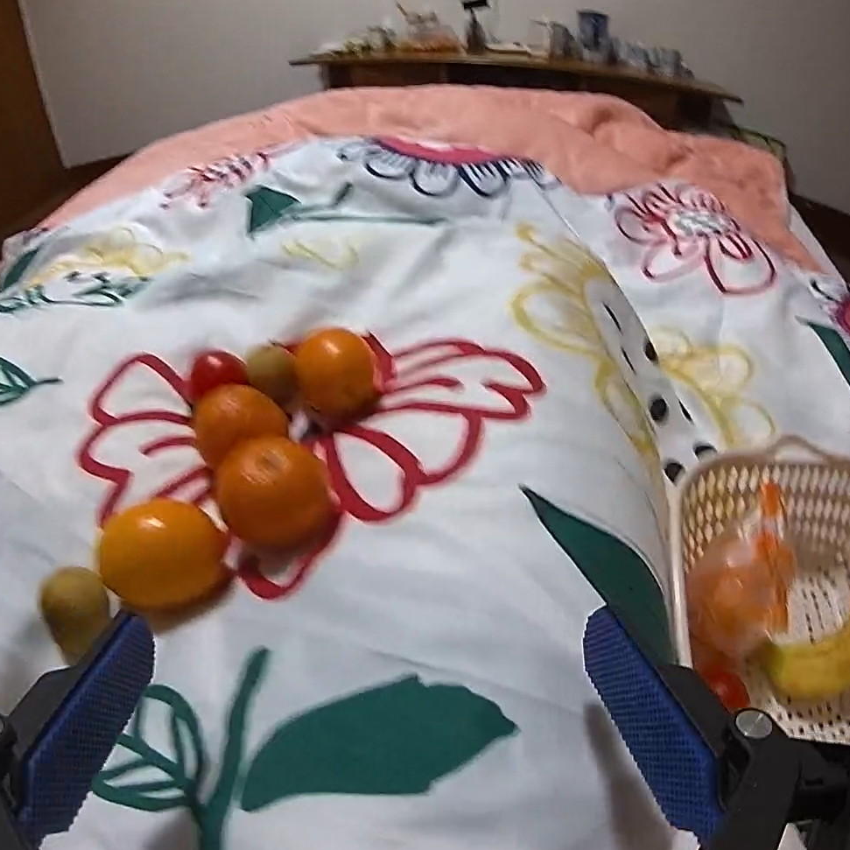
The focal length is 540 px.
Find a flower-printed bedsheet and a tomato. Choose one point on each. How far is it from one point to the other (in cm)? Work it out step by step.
Flower-printed bedsheet: pixel (370, 791), depth ≈ 10.6 cm
Tomato: pixel (214, 368), depth ≈ 23.5 cm
Gap across the image ≈ 13.6 cm
Depth gap = 23.5 - 10.6 = 12.9 cm
Distance = sqrt(gap across the image^2 + depth gap^2) = sqrt(13.6^2 + 12.9^2) = 18.7 cm
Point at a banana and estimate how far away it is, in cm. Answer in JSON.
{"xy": [803, 677], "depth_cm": 18.6}
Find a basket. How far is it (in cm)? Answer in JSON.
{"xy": [827, 495], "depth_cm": 21.7}
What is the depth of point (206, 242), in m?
0.529
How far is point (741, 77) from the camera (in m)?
1.684
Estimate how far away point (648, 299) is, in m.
0.400
